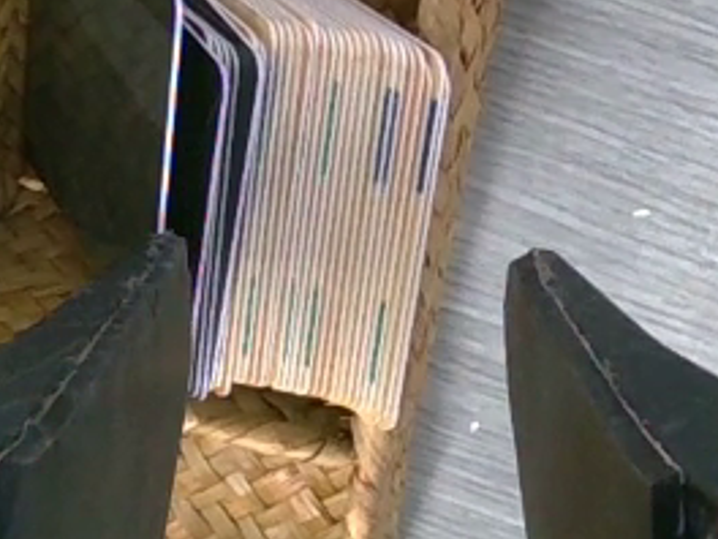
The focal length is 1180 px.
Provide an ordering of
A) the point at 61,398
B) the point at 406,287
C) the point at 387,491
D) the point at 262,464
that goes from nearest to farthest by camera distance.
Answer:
the point at 61,398 < the point at 406,287 < the point at 387,491 < the point at 262,464

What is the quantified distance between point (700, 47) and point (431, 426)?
94 millimetres

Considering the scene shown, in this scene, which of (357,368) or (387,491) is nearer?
(357,368)

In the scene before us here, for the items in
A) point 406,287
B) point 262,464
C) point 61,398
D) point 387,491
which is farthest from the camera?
point 262,464

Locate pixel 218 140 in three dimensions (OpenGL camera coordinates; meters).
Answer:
(-0.017, 0.016, -0.143)

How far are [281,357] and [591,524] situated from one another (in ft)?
0.24

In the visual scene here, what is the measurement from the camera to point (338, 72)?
0.14 metres

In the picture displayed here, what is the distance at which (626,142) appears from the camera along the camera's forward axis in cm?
21.2

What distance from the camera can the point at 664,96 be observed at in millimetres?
207

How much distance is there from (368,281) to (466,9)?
0.04 metres

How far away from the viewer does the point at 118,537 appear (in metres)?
0.11

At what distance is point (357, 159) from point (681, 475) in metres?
0.07

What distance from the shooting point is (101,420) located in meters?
0.10

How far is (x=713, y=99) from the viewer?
0.20m

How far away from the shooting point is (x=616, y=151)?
0.21 m

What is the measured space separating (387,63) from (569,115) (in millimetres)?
83

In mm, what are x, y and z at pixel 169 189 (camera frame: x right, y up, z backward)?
(-25, 11, -157)

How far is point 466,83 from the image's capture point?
0.540ft

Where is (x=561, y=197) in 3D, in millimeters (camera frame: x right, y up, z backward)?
(38, 14, -219)

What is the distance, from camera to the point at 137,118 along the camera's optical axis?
165 mm

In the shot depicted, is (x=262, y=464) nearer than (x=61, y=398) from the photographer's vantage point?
No

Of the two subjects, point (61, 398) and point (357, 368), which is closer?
point (61, 398)

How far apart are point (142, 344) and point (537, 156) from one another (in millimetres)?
118
